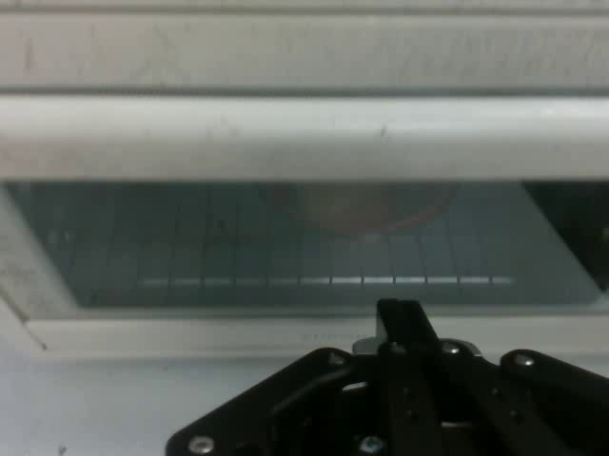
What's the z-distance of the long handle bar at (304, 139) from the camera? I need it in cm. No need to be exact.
16 centimetres.
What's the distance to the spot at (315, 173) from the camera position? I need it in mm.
167 millimetres.
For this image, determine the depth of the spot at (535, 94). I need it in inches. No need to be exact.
8 inches.
